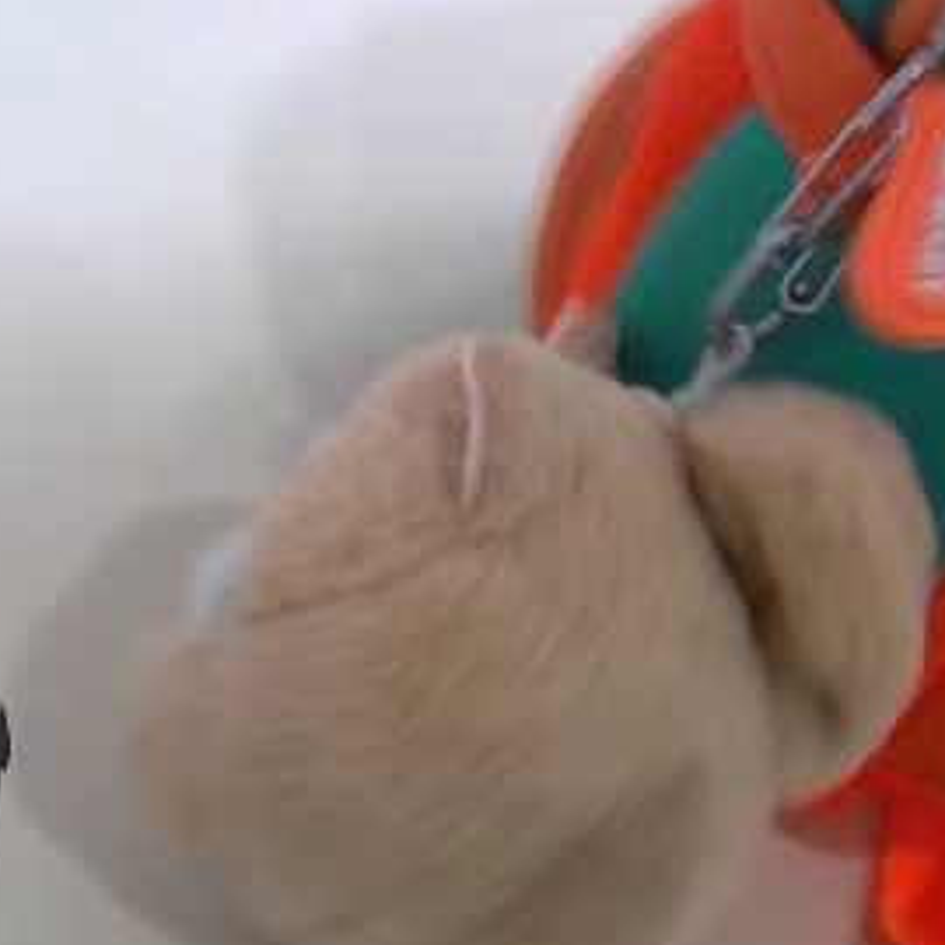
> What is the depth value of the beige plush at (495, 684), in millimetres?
I'd say 121 mm.
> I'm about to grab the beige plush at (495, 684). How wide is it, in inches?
Maybe 2.9 in.
